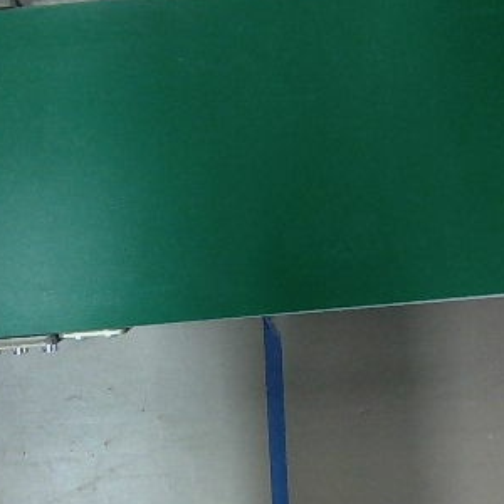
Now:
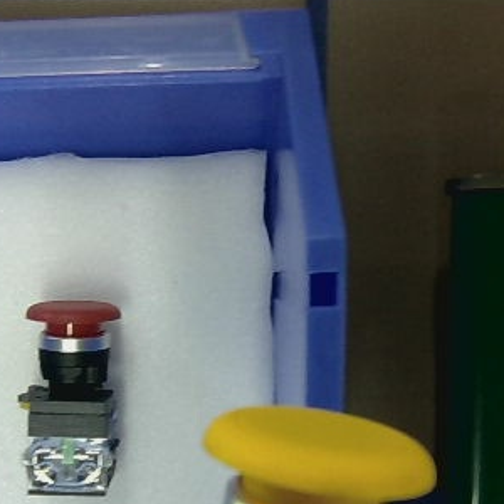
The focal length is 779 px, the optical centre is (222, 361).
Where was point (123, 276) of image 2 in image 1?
out of view
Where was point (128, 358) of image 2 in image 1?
out of view
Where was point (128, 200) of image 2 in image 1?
out of view
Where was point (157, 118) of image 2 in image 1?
out of view
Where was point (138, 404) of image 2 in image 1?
out of view
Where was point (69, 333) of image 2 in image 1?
out of view
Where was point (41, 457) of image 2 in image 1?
out of view
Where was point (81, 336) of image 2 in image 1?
out of view
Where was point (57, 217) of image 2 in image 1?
out of view
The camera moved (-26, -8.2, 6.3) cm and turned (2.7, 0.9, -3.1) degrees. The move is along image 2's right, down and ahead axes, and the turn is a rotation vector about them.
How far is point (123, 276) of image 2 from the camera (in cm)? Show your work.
Match in image 1: out of view, so can't triangulate
Estimated depth ≈ 34.0 cm
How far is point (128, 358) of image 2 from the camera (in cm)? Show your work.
Match in image 1: out of view, so can't triangulate
Estimated depth ≈ 34.4 cm
